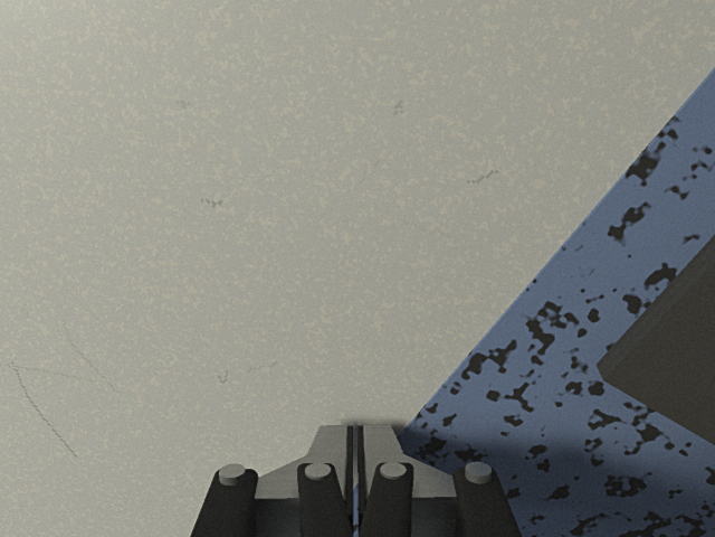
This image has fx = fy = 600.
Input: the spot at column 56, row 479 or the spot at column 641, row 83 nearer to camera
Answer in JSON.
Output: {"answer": "spot at column 641, row 83"}
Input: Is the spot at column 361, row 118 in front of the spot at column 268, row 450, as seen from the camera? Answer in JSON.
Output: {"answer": true}
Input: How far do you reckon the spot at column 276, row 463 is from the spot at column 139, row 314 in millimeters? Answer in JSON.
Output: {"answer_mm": 46}
